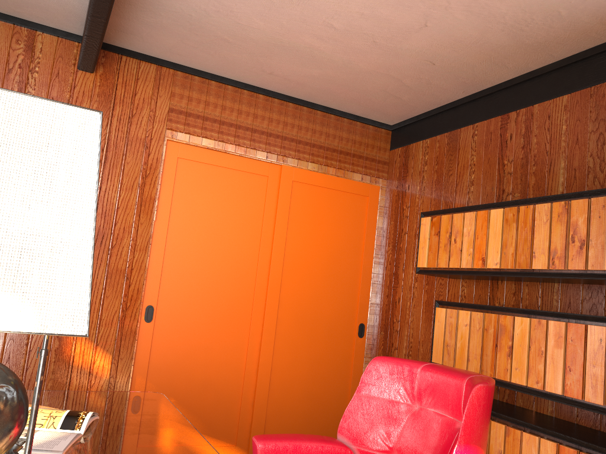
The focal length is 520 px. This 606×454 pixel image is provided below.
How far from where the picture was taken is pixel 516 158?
10.1ft

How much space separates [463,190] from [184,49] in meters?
1.99

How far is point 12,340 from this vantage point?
9.80ft

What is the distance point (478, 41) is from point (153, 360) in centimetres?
271

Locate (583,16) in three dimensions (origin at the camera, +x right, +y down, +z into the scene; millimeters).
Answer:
(1306, -981, 2446)

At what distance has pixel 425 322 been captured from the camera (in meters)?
3.56

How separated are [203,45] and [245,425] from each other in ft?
8.25

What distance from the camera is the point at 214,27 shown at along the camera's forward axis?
2.94 m

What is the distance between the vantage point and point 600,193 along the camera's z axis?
2.26 meters

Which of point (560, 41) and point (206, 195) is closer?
point (560, 41)

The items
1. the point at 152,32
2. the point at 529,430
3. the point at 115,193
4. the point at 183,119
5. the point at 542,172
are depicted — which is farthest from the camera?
the point at 183,119

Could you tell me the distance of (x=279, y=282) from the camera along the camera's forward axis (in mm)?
3764

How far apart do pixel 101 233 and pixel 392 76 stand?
81.4 inches

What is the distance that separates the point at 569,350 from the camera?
2248 millimetres

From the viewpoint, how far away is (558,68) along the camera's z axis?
2.89m

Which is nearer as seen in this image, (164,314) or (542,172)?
(542,172)

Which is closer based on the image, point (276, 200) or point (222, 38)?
point (222, 38)

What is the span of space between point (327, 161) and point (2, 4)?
227 centimetres

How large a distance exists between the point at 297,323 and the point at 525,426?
1.78 m

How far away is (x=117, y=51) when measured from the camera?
332 cm

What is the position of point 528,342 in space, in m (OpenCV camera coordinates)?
(1.05, 0.54, 2.44)

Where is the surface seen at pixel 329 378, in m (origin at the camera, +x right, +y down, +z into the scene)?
(0.20, 1.13, 3.91)

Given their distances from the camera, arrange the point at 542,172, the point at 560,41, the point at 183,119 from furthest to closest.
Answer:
1. the point at 183,119
2. the point at 542,172
3. the point at 560,41
